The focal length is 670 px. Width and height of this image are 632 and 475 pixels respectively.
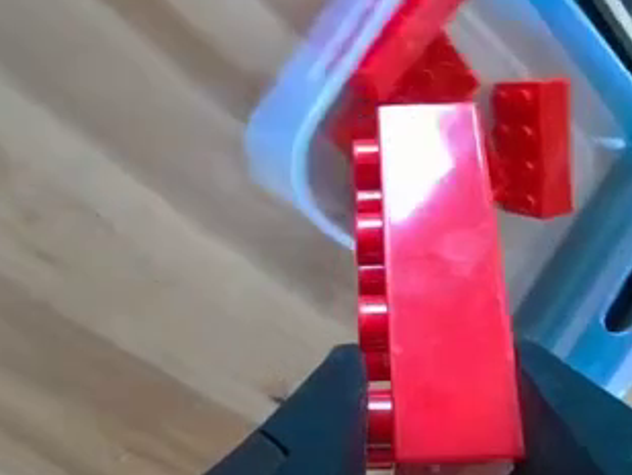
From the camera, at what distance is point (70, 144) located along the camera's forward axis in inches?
10.08

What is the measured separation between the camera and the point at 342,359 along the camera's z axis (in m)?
0.097

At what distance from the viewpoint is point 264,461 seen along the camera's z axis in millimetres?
67

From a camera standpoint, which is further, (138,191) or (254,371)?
(254,371)

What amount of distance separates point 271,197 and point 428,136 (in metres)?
0.184

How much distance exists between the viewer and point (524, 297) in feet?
1.157

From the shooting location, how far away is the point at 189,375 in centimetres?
29.4

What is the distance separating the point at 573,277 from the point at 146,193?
22.9cm

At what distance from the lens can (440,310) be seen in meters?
0.100

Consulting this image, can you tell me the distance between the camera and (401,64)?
0.876 feet

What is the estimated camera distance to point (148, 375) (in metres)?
0.286

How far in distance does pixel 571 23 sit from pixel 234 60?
14.4 cm

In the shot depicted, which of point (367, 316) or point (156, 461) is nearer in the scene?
point (367, 316)

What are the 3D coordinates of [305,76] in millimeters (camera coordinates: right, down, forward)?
(-3, -64, 269)

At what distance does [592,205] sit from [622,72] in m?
0.095

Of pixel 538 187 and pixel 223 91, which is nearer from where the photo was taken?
pixel 223 91

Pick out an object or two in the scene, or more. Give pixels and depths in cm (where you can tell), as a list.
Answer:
- red block (434, 279): 10.2 cm
- clear bin (628, 197)

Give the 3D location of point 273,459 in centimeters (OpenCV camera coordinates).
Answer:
(-0.4, 2.3, 6.7)
